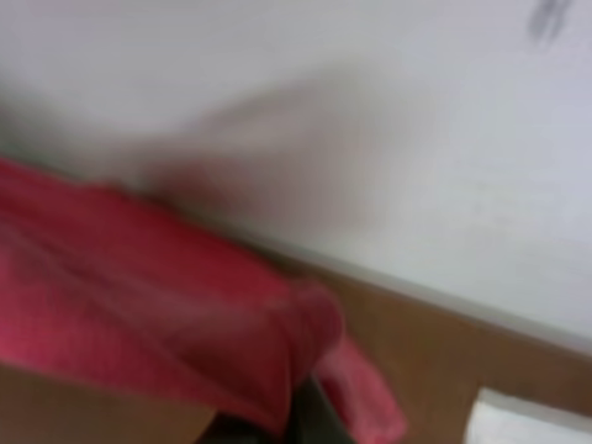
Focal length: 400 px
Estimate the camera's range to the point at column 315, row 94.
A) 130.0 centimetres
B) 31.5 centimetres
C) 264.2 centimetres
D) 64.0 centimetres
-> B)
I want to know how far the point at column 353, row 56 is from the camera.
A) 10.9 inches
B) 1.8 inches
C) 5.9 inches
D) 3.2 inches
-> A)
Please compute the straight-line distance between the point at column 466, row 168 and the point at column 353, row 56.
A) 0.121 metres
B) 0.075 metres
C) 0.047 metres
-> A)
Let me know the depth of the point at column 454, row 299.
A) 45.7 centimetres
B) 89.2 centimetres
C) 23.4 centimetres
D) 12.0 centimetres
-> A)
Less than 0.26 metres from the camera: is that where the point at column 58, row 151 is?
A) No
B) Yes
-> A)
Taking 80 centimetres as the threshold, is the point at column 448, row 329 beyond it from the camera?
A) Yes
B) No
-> B)
